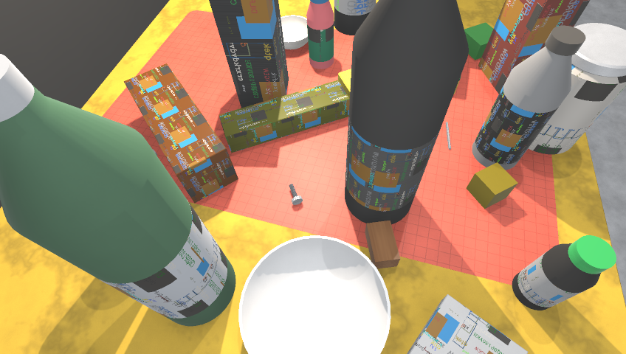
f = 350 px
The camera is separated from the bottle @ <563, 272> by 31.6 centimeters.
The box @ <285, 116> sits 50.4 centimeters from the camera.
The z-distance from the camera to the cube @ <491, 185> is 42.8 centimeters.
Taking depth into account, the bolt @ <296, 198> and the cube @ <491, 185> are 23.9 centimeters apart.
The straight-line distance between the bottle @ <563, 272> and the box @ <285, 116> is 36.6 centimeters.
The depth of the bolt @ <296, 198> is 45.6 centimeters.
The spot at <400, 74> appears at a camera distance of 25.0 centimeters.
The distance from the spot at <207, 262> to the spot at <293, 277> is 11.9 centimeters.
